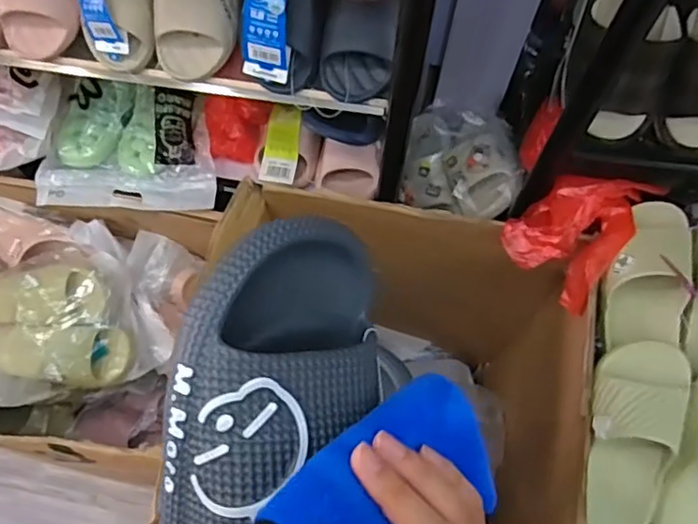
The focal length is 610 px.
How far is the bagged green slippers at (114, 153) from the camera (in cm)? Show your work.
Edge pixels: (34, 179), (217, 179)
Actual size ≈ 30.5 cm
Apparent size = 217 − 34 = 183 px
Distance from the camera = focal length × actual size ÷ apparent size = 610 × 30.5 ÷ 183 = 101.7 cm
